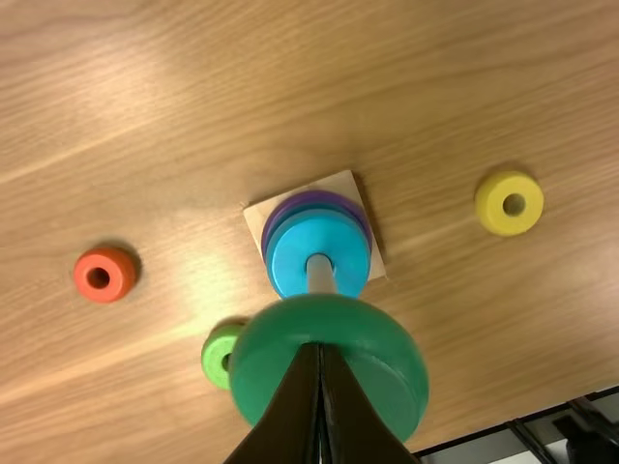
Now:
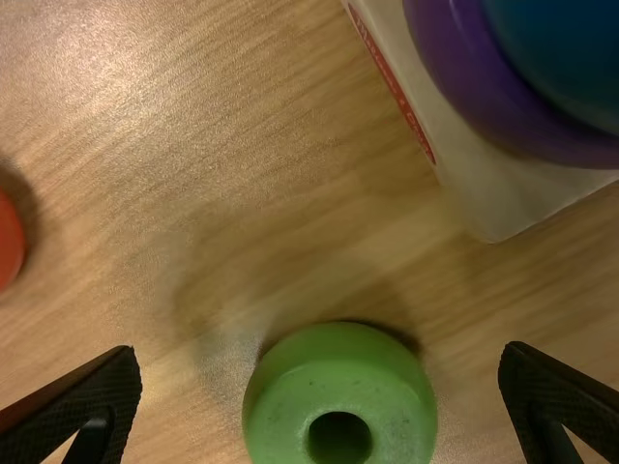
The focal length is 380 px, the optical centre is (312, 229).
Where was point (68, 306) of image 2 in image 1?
[143, 303]
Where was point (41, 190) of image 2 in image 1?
[144, 262]
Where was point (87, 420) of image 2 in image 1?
on the gripper
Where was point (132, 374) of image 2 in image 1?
on the gripper
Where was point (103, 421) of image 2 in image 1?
on the gripper
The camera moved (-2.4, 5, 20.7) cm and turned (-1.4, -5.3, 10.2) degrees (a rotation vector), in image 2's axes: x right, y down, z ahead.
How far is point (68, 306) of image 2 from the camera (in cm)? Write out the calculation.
Match in image 1: (143, 303)
Lens distortion: small
With the camera's turn undone = (143, 303) rotated by (1.4, 5.3, -10.2) degrees = (198, 316)
Parallax in x = 198 - 68 = 130 px
Pixels from centre = 198 - 312 = -114 px
Depth = (focal length * move right - pixels from centre * move ahead) / parallax = (380 * (-2.4) - (-114) * 20.7) / 130 = (-912 - (-2359.8)) / 130 = 1447.8 / 130 = 11.1 cm
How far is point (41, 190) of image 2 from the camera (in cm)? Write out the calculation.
Match in image 1: (144, 262)
Lens distortion: small
With the camera's turn undone = (144, 262) rotated by (1.4, 5.3, -10.2) degrees = (192, 277)
Parallax in x = 192 - 41 = 151 px
Pixels from centre = 192 - 312 = -120 px
Depth = (focal length * move right - pixels from centre * move ahead) / parallax = (380 * (-2.4) - (-120) * 20.7) / 151 = (-912 - (-2484)) / 151 = 1572 / 151 = 10.4 cm
